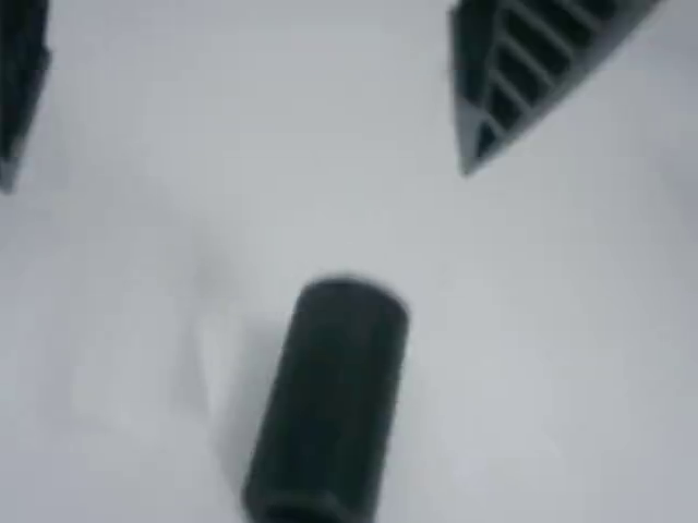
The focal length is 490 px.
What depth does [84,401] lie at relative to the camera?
0.750ft

